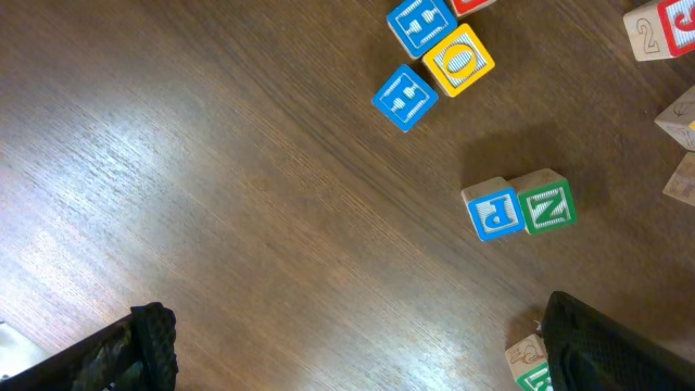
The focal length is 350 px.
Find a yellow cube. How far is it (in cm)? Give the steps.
Pixel: (459, 61)
Endpoints: (443, 40), (474, 82)
Size in the image = sqrt((474 - 443)^2 + (82 - 40)^2) = 52 px
True size: about 3.0 cm
Distance from the camera = focal length * true size / size in the image = 350 * 3.0 / 52 = 20.2 cm
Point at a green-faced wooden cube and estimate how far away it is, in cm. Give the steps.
Pixel: (541, 188)
Endpoints: (535, 171), (554, 228)
Size in the image = sqrt((554 - 535)^2 + (228 - 171)^2) = 60 px
True size: about 4.0 cm
Distance from the camera = focal length * true size / size in the image = 350 * 4.0 / 60 = 23.3 cm
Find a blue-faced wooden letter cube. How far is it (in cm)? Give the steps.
Pixel: (404, 99)
Endpoints: (387, 117), (422, 79)
Size in the image = sqrt((422 - 387)^2 + (117 - 79)^2) = 52 px
True size: about 3.0 cm
Distance from the camera = focal length * true size / size in the image = 350 * 3.0 / 52 = 20.2 cm
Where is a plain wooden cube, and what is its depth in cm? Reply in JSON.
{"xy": [674, 120], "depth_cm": 20.8}
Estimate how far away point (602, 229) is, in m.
0.248
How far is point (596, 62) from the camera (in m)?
0.219
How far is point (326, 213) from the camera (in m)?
0.280
